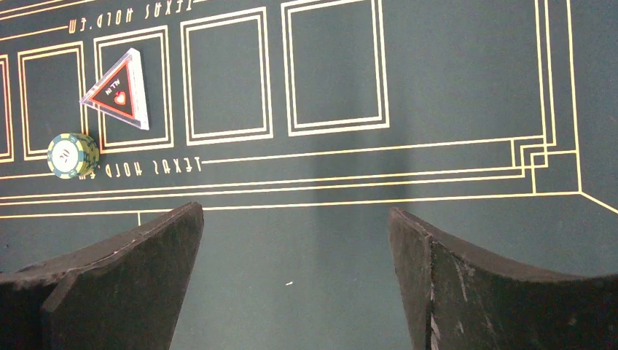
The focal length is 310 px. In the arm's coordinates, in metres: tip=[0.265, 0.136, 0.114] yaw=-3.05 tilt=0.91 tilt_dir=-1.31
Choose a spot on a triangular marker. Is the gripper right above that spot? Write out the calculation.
Triangular marker: pixel (116, 95)
Spot straight below the gripper: (325, 198)
Offset right in the image: about -0.183 m
Offset up in the image: about 0.089 m
Image right, in the arm's axes = (cos(yaw), sin(yaw)) = (cos(-3.05), sin(-3.05)) = (-0.996, -0.091)
Image up, in the arm's axes = (-sin(yaw), cos(yaw)) = (0.091, -0.996)
Move = offset right * image right + offset up * image up = -0.183 * (-0.996, -0.091) + 0.089 * (0.091, -0.996) = (0.190, -0.072) m
New position = tip + move = (0.265, 0.136) + (0.190, -0.072) = (0.455, 0.064) m
Length of the move = sqrt(0.190^2 + (-0.072)^2) = 0.203 m
Lined up (within 0.02 m)? 0.203 >= 0.02, so no
